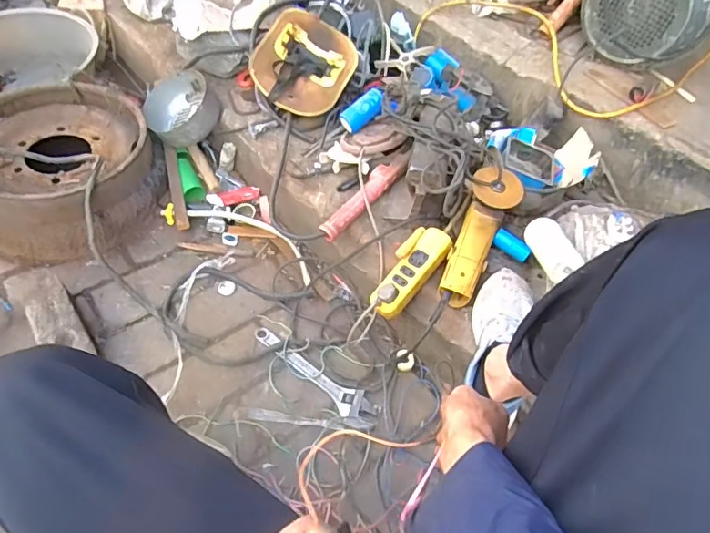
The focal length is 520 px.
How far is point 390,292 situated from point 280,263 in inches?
12.69

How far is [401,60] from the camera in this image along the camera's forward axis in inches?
49.67

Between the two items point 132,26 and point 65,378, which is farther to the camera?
point 132,26

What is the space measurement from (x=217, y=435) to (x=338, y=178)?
0.573m

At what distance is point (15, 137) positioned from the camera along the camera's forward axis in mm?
1190

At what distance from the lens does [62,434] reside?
1.378ft

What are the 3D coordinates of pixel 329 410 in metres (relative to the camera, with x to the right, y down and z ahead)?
(-0.049, 0.271, 0.965)

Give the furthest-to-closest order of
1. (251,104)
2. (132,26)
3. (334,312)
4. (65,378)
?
(132,26), (251,104), (334,312), (65,378)

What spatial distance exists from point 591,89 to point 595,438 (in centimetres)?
96.2

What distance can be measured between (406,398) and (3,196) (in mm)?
893

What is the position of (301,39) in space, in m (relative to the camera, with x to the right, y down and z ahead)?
(-0.126, -0.530, 1.215)

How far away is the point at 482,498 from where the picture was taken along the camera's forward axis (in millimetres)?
403

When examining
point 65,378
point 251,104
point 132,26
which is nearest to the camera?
point 65,378

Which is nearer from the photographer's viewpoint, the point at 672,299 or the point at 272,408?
the point at 672,299

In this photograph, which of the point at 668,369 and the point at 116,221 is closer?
the point at 668,369

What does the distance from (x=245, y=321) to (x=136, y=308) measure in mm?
228

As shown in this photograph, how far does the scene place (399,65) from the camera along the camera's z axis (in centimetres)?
127.4

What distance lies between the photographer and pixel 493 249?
101.8 centimetres

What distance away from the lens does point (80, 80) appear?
1241 millimetres

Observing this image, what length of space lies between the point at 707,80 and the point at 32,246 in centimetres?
156.3

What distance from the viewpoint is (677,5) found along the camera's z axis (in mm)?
1066

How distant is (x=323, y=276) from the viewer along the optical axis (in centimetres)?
113.6

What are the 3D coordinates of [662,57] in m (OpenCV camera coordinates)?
(0.658, -0.446, 1.129)
